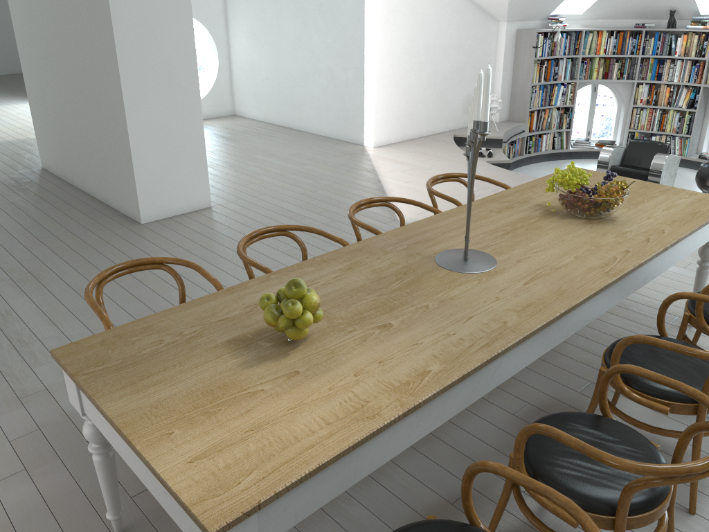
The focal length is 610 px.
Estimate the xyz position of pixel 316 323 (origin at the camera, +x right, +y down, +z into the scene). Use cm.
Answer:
(-13, 27, 216)

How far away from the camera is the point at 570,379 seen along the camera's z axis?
3.22 m

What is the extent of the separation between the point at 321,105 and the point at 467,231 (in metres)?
6.42

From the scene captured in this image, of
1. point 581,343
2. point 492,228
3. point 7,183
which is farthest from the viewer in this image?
point 7,183

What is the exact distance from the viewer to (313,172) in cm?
696

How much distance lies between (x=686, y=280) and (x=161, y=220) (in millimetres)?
4263

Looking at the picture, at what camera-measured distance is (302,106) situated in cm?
895

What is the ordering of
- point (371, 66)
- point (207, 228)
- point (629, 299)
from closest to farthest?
point (629, 299) < point (207, 228) < point (371, 66)

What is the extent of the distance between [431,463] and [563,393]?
88 cm

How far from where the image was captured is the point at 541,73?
9460mm

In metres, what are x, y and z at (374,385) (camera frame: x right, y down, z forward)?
(0.06, 0.41, 1.82)

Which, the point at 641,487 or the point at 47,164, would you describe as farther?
the point at 47,164

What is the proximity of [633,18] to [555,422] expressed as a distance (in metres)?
9.34

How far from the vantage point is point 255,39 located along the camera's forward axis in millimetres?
9371

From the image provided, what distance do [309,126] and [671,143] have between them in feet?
18.8

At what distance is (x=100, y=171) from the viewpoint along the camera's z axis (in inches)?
230

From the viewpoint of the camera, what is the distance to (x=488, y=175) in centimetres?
681

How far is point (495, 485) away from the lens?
2.53 metres

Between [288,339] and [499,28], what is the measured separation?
8321mm

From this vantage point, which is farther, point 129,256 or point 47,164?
point 47,164

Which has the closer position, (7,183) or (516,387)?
(516,387)

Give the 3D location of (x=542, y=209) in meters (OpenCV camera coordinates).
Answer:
(1.01, -0.20, 3.29)

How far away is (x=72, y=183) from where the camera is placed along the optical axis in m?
6.57
